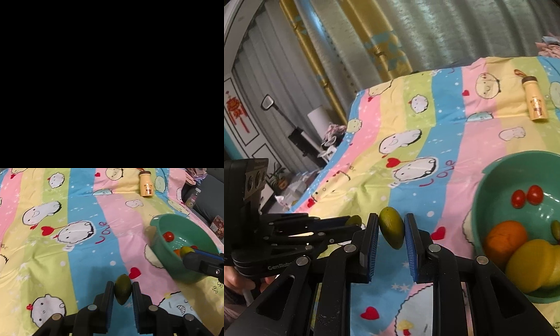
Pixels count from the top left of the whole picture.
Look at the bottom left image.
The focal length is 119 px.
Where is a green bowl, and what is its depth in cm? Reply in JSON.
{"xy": [168, 262], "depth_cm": 23.1}
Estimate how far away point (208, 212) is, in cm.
60.9
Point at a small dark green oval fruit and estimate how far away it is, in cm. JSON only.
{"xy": [122, 291], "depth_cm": 10.9}
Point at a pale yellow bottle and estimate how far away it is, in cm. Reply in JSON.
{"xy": [146, 184], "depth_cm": 50.1}
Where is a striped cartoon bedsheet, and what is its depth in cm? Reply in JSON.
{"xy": [46, 248], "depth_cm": 23.0}
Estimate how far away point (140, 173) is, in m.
0.493
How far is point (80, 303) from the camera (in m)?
0.198
